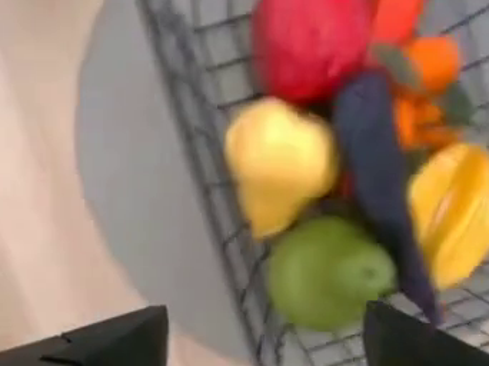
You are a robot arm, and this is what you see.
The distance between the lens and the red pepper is 27.5 cm.
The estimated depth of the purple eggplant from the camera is 26.4 cm.
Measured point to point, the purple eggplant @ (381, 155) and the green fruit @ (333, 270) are 7.2 cm apart.
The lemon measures 6.6 cm across.
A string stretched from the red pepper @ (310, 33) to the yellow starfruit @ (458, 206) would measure 13.9 cm.
